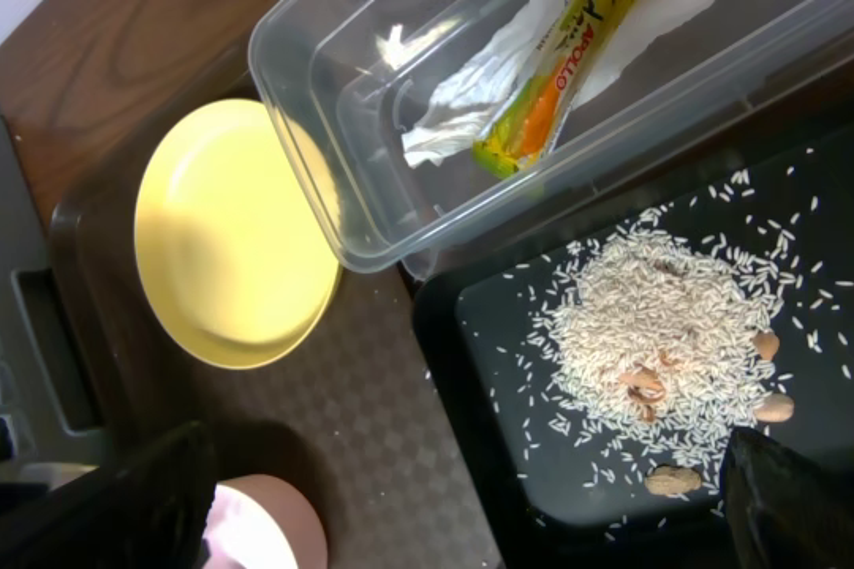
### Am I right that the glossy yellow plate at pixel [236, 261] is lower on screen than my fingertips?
no

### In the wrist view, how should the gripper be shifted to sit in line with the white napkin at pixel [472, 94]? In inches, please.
right 0.2; up 1.9

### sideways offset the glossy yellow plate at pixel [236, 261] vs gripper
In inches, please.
left 6.5

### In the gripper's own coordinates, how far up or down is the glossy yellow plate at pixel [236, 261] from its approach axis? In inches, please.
down 2.7

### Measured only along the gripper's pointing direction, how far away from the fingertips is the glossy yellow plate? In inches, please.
10.7

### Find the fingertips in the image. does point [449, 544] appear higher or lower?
lower

